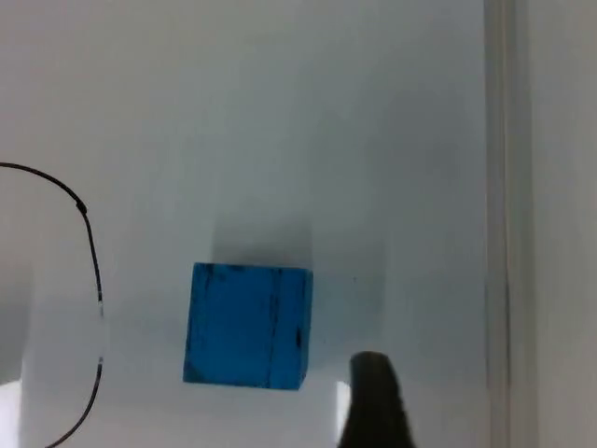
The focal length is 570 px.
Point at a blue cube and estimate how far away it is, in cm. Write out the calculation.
Position in the image: (249, 315)
Opposite edges: (244, 385), (252, 267)
Size in pixels = √((252 - 244)² + (385 - 267)²) = 118 px
Physical size ≈ 4.8 cm
Distance from the camera = focal length × physical size / size in pixels = 570 × 4.8 / 118 = 23.2 cm
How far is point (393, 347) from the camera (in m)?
0.276
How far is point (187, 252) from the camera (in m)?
0.292
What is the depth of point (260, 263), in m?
0.287
